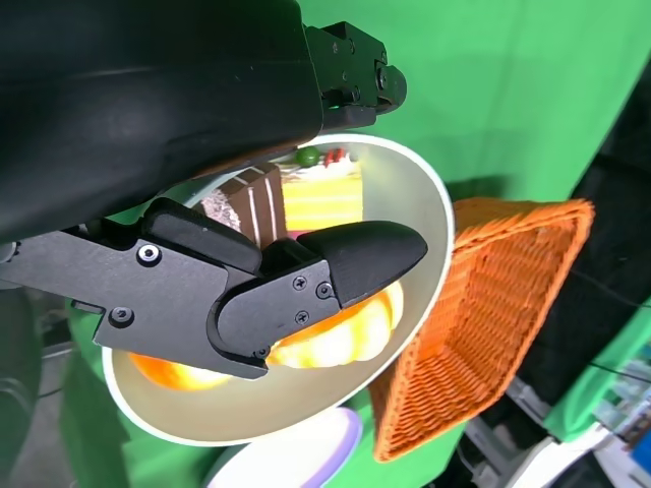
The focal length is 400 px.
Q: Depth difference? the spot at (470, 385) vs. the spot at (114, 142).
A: 0.421 m
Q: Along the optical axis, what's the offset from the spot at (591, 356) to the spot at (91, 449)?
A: -0.537 m
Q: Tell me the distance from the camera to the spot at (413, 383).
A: 0.471 m
